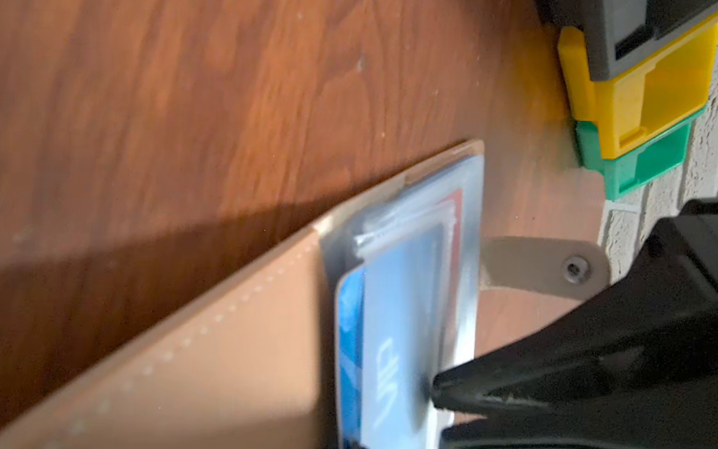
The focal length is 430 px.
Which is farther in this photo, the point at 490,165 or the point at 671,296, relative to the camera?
the point at 490,165

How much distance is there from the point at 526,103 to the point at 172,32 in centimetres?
18.9

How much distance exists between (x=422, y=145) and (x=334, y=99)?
0.044m

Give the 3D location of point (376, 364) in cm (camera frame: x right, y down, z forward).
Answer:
(0.5, 3.5, 11.4)

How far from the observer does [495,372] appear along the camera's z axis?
0.454 feet

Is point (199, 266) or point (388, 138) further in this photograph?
point (388, 138)

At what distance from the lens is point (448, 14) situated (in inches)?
5.12

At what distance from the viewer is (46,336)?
5.3 centimetres

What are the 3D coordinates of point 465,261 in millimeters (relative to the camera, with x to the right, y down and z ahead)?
(39, 13, 160)

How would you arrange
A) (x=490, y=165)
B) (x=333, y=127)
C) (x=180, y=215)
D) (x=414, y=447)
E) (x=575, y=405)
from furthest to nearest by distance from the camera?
(x=490, y=165)
(x=414, y=447)
(x=575, y=405)
(x=333, y=127)
(x=180, y=215)

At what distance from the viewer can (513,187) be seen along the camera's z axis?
0.215 m

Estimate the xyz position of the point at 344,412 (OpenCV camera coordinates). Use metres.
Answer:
(-0.004, 0.041, 0.100)

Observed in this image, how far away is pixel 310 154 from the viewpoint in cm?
8.8

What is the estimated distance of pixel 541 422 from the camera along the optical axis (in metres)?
0.120

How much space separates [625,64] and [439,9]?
13.0 centimetres

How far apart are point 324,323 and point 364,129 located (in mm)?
43

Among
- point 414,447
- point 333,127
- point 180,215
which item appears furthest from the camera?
point 414,447

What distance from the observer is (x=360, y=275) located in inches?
3.99

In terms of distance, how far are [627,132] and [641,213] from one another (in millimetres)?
554

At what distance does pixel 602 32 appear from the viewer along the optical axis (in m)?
0.180

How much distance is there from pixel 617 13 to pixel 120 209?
7.63 inches

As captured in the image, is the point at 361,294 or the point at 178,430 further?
the point at 361,294

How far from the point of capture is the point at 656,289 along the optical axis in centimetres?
13.0
